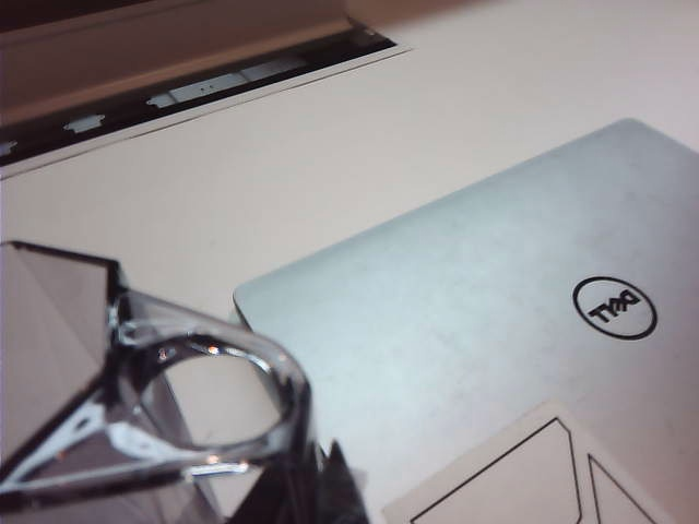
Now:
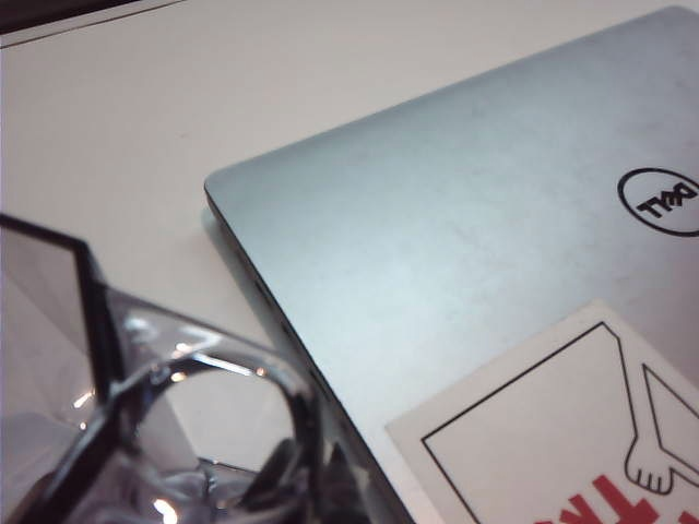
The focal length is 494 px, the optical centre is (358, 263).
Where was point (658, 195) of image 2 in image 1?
[606, 302]
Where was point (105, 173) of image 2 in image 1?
[147, 279]
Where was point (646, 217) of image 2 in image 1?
[595, 322]
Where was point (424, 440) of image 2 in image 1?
[412, 521]
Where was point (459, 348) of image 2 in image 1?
[440, 441]
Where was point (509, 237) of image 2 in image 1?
[482, 341]
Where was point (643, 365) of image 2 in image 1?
[589, 455]
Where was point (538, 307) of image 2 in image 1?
[505, 404]
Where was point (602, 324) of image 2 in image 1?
[556, 419]
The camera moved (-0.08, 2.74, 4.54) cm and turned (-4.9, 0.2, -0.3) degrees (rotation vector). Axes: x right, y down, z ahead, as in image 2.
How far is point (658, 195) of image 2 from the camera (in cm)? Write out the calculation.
Same point in image 1: (606, 302)
Lens distortion: small
Corrected for the turn = (606, 302) rotated by (4.9, -0.2, 0.3) degrees = (603, 261)
Parallax in y = 261 - 195 = 66 px
Pixels from centre = 261 - 263 = -2 px
Depth = (focal length * move down - pixels from centre * move ahead) / parallax = (494 * 2.74 - (-2) * 4.54) / 66 = (1353.56 - (-9.08)) / 66 = 1362.64 / 66 = 20.6 cm
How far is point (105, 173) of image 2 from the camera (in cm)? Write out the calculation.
Same point in image 1: (147, 279)
Lens distortion: small
Corrected for the turn = (147, 279) rotated by (4.9, -0.2, 0.3) degrees = (145, 236)
Parallax in y = 236 - 173 = 63 px
Pixels from centre = 236 - 263 = -27 px
Depth = (focal length * move down - pixels from centre * move ahead) / parallax = (494 * 2.74 - (-27) * 4.54) / 63 = (1353.56 - (-122.58)) / 63 = 1476.14 / 63 = 23.4 cm
